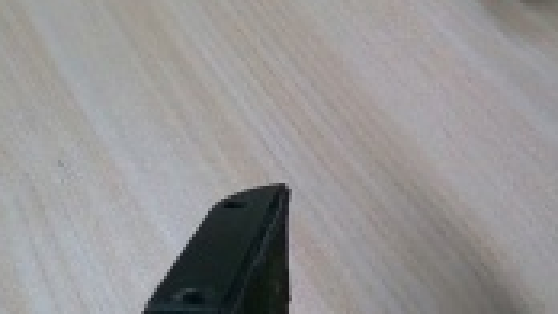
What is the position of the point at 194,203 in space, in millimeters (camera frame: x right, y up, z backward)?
(-19, -11, -164)

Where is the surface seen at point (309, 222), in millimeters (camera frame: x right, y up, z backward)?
(7, -15, -153)

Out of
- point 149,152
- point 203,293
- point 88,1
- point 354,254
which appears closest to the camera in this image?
point 203,293

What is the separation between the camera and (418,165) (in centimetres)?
15.0

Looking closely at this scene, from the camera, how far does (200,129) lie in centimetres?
17.1

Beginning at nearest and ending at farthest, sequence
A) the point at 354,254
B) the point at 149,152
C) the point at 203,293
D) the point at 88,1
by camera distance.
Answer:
the point at 203,293 → the point at 354,254 → the point at 149,152 → the point at 88,1

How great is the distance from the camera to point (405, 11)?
16.6 cm

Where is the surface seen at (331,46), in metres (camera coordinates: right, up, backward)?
(0.013, 0.026, -0.169)

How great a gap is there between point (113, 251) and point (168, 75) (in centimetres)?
4.6

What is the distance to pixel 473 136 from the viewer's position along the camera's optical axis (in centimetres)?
14.9

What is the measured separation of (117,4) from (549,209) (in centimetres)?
12.4

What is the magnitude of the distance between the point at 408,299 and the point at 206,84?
7.3 centimetres

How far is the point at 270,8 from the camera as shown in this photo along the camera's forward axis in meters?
0.178

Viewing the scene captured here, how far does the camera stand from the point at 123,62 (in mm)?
186

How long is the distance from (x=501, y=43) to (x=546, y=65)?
1.2cm

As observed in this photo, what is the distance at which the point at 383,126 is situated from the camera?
0.514ft

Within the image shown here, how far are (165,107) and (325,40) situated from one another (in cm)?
4.3

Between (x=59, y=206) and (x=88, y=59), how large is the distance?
4.0 cm

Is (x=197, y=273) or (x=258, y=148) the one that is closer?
(x=197, y=273)

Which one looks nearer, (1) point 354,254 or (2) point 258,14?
(1) point 354,254

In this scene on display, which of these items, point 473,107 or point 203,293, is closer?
point 203,293

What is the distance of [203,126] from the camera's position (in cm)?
17.2

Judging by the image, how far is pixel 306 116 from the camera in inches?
6.45
